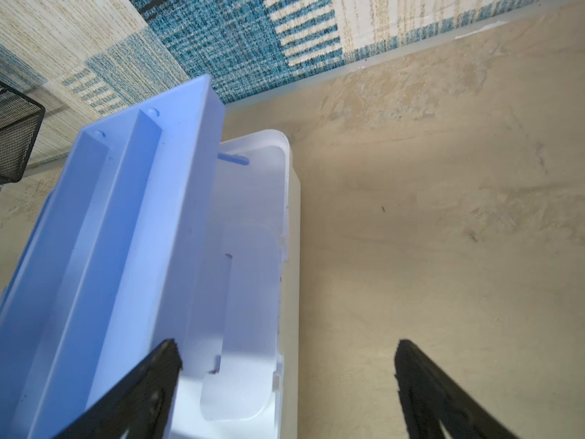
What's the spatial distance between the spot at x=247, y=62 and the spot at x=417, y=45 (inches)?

About 8.0 inches.

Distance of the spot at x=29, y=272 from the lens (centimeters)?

About 14.4 centimeters.

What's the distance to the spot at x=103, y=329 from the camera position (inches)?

About 5.0 inches.

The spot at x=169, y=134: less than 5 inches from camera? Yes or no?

No.

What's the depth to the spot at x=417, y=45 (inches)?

About 10.7 inches.

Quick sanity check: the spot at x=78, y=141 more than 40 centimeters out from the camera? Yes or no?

No.

